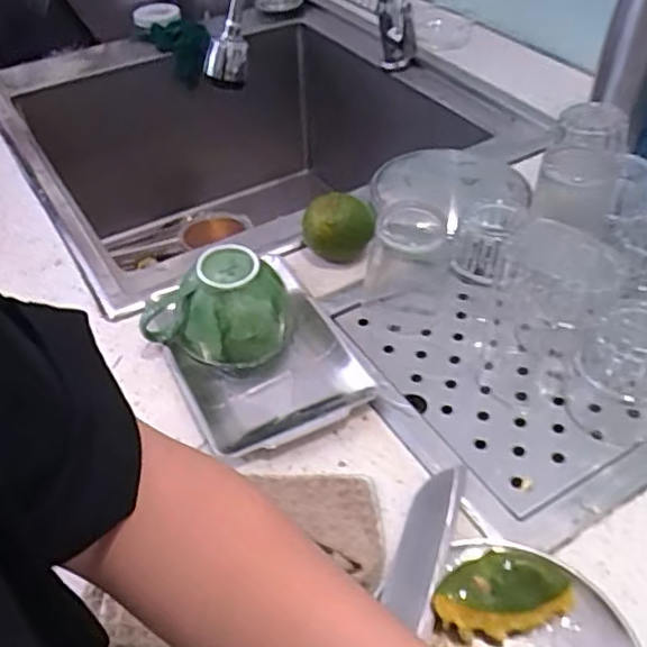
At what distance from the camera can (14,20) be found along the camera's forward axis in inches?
43.61

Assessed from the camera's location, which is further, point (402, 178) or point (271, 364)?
point (402, 178)

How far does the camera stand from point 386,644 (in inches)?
8.82

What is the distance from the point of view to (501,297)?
2.012 feet

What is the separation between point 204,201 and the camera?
142.8 centimetres

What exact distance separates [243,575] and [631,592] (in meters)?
0.301

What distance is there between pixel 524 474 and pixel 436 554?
10.1 centimetres

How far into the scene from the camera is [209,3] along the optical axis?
4.444 feet

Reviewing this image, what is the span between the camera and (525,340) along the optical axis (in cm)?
59.5

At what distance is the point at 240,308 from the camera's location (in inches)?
22.09

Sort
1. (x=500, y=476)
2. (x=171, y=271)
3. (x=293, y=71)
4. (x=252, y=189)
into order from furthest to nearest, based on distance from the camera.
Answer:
(x=252, y=189), (x=293, y=71), (x=171, y=271), (x=500, y=476)

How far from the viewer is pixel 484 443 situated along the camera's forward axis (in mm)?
521

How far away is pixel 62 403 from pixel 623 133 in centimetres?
63.4

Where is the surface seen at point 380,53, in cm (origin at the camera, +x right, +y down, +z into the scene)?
(8.9, -42.2, 107.5)

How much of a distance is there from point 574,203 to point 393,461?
1.044ft

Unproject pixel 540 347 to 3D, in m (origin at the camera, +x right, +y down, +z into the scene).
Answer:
(0.184, 0.020, 0.581)

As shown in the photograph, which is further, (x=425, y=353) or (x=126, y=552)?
(x=425, y=353)

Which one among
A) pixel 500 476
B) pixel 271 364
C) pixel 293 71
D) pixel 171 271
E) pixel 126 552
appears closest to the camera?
pixel 126 552

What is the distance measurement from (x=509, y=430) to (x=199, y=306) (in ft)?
0.878

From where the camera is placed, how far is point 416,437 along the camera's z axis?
528mm

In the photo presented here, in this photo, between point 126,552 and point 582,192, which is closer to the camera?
point 126,552

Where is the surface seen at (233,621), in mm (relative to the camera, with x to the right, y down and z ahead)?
(-32, 106, 245)

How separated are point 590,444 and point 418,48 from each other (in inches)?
29.06
